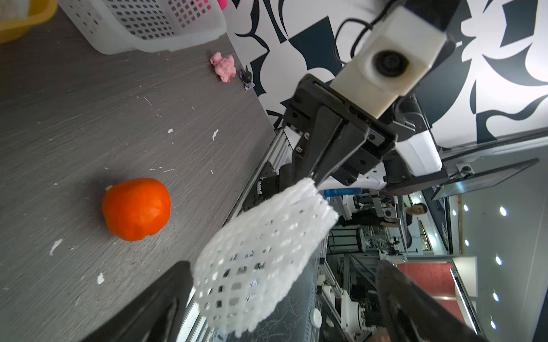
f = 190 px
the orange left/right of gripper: left
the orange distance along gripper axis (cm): 12
